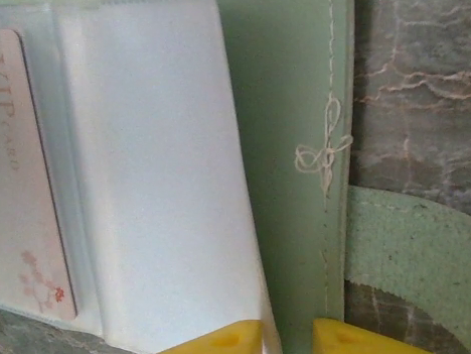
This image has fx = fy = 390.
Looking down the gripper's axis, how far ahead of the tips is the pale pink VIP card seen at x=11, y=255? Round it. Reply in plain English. The approach depth from the fingertips to the pale pink VIP card seen at x=11, y=255 is about 3 cm.
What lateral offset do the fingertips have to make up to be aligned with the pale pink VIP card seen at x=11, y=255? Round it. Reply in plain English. The arm's lateral step to align the jaws with the pale pink VIP card seen at x=11, y=255 is 9 cm to the left.
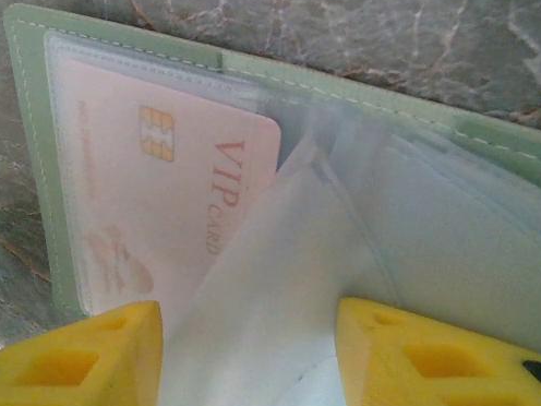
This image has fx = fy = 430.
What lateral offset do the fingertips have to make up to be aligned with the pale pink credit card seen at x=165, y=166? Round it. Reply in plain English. The arm's lateral step to align the jaws with the pale pink credit card seen at x=165, y=166 is 2 cm to the left.
